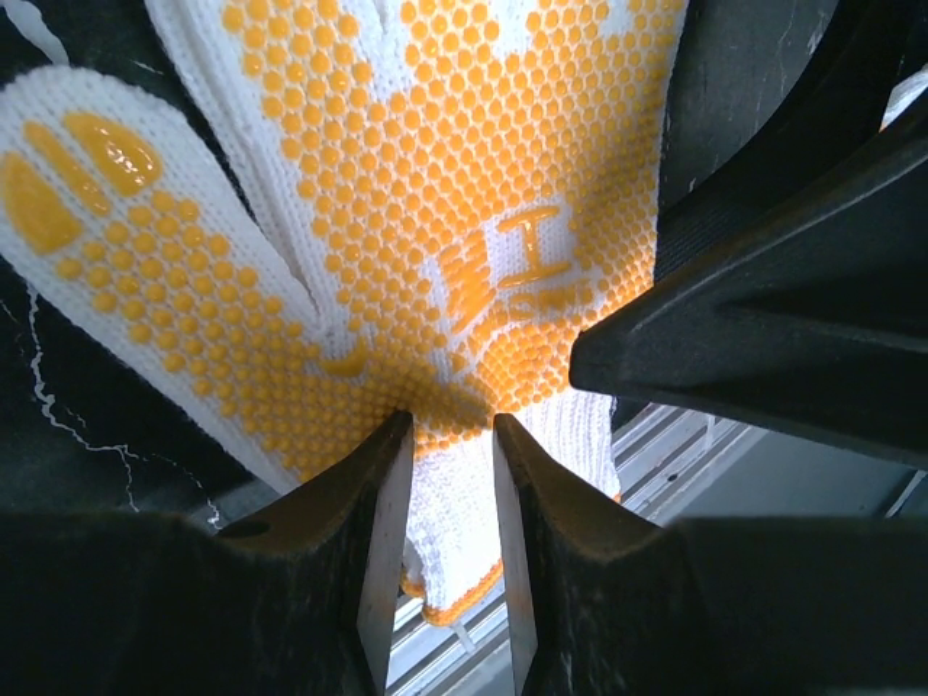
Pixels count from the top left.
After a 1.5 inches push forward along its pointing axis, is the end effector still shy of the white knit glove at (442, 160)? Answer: No.
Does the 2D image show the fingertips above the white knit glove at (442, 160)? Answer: No.
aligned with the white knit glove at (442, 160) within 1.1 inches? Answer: No.
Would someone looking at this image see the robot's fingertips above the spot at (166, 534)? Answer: Yes.
